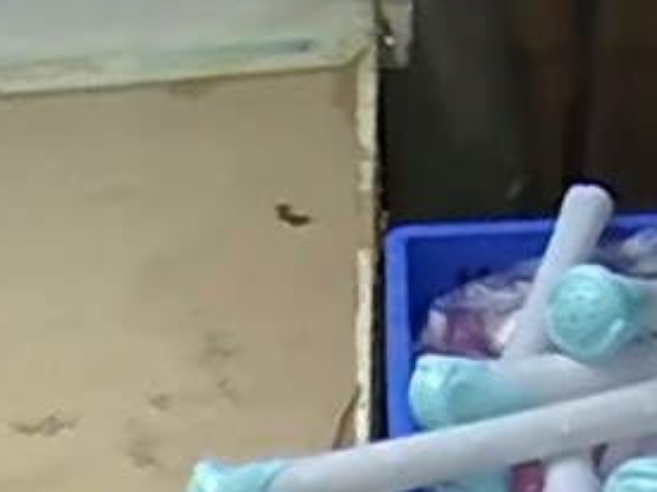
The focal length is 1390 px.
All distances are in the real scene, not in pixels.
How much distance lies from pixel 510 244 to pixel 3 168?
1.920 feet

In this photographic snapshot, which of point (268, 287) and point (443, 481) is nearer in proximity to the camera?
point (443, 481)

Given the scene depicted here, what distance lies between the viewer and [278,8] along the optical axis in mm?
1651

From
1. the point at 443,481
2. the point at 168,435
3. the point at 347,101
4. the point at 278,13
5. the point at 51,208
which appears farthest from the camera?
the point at 278,13

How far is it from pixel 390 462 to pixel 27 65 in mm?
948

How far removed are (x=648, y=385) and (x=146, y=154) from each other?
727 mm

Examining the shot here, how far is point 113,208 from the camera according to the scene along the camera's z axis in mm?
1360

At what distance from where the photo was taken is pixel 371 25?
161.7 cm

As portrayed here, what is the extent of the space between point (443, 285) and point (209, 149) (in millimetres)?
464

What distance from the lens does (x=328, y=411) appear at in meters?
1.05

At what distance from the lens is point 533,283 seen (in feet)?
3.36

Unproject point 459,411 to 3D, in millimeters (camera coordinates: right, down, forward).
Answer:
(76, 97, 824)

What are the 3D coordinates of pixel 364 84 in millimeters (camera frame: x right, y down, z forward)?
(38, -174, 1511)

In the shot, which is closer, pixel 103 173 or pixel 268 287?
pixel 268 287

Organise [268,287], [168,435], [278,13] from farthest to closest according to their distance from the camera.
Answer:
[278,13] → [268,287] → [168,435]

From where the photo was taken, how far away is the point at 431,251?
3.461 feet

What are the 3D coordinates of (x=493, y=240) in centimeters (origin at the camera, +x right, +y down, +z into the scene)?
(12.2, -0.5, 105.3)

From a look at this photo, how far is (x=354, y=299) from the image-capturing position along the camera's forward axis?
1.15 meters

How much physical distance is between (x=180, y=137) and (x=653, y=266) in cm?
60.1

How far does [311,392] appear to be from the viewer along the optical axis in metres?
1.05

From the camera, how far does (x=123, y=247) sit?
1309 mm

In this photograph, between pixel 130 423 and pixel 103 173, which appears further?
pixel 103 173

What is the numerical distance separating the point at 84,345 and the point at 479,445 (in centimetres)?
42.7
